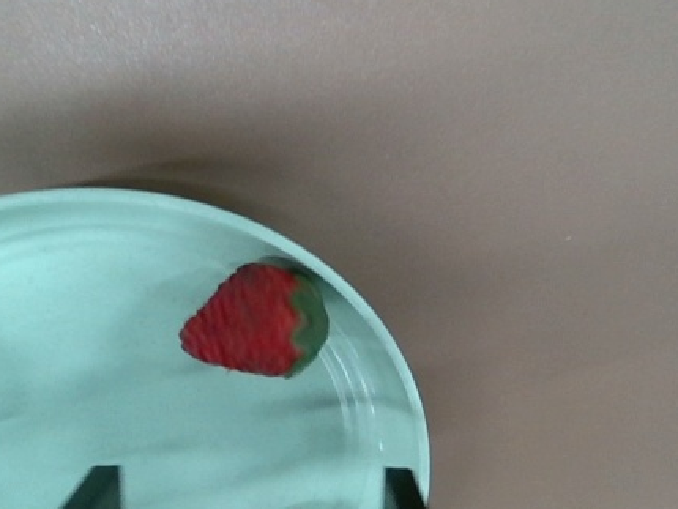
camera depth of the spot at pixel x=663, y=87: 20.7 centimeters.
3D distance between the spot at pixel x=499, y=158 and the spot at pixel x=410, y=35: 4.8 centimeters.
the spot at pixel x=131, y=356 z-depth: 18.1 centimeters.
the spot at pixel x=410, y=35 depth from viewpoint: 18.1 centimeters.
measured distance the spot at pixel x=131, y=356 to the spot at pixel x=648, y=14: 19.2 centimeters.
the spot at pixel x=648, y=14 distance to camera: 19.8 centimeters.
